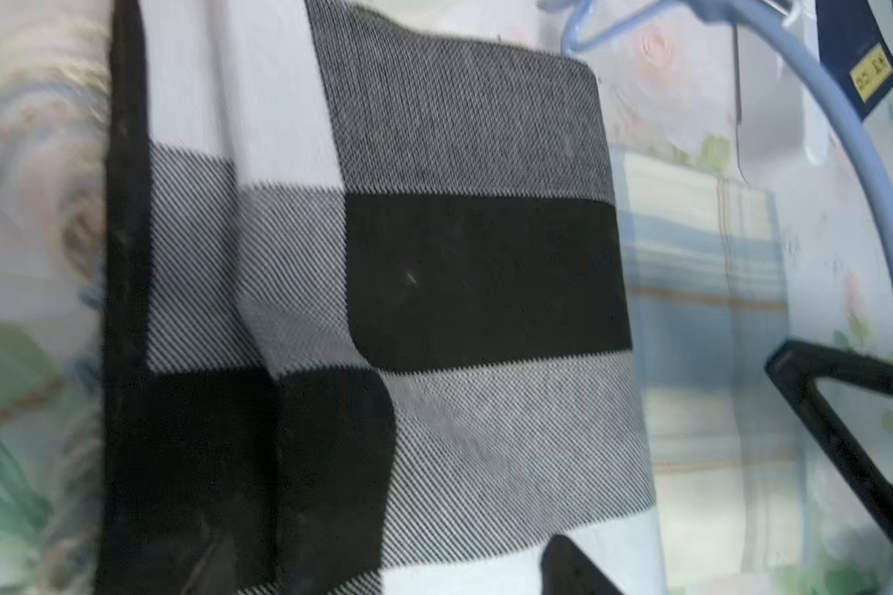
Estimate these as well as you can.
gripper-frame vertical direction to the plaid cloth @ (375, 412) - Down.
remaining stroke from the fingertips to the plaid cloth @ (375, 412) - 6.7cm.
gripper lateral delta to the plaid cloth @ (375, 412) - Left: 0.4cm.
